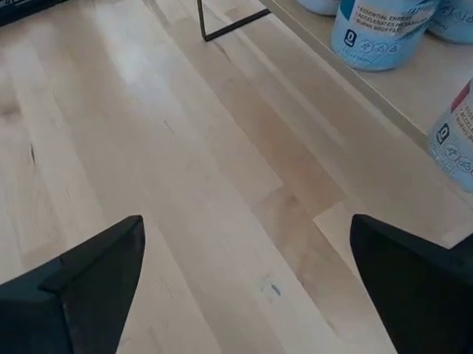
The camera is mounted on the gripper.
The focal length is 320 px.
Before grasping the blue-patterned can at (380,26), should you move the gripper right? yes
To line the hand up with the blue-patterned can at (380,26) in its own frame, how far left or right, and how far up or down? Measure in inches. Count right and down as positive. [3.5, -2.9]
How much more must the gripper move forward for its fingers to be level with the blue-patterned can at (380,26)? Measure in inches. 4.6
